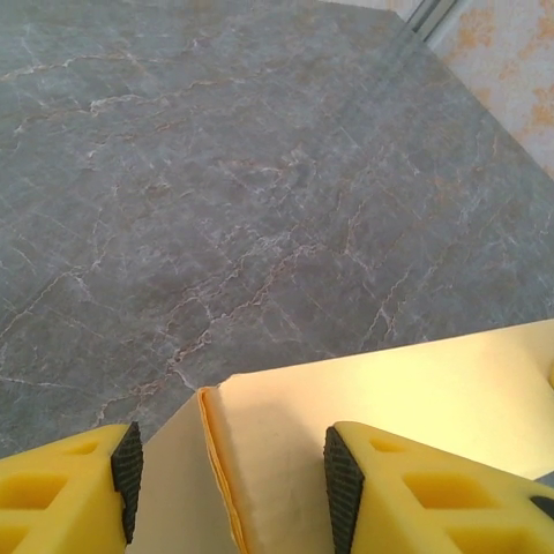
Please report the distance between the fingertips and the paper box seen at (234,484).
0.9 centimeters

